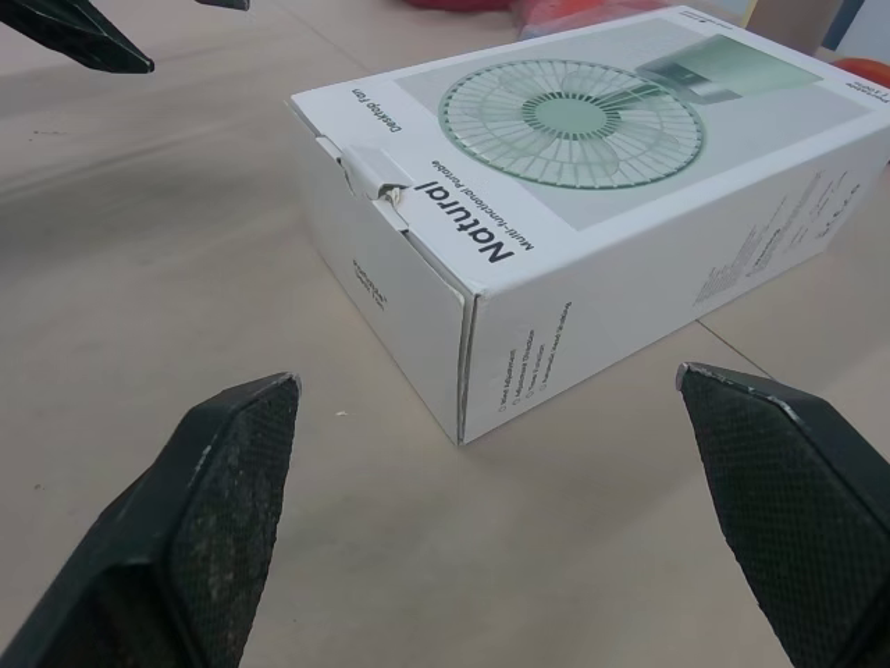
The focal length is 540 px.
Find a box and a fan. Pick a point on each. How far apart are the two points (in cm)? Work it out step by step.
Box: pixel (530, 208), depth ≈ 18.7 cm
Fan: pixel (566, 124), depth ≈ 22.7 cm
Difference in the image plane ≈ 5.0 cm
Depth difference = 22.7 − 18.7 = 4.0 cm
Distance = √(difference in the image plane² + depth difference²) = √(5.0² + 4.0²) = 6.4 cm
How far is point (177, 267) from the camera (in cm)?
28.3
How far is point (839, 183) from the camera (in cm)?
24.4
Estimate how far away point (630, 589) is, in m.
0.179
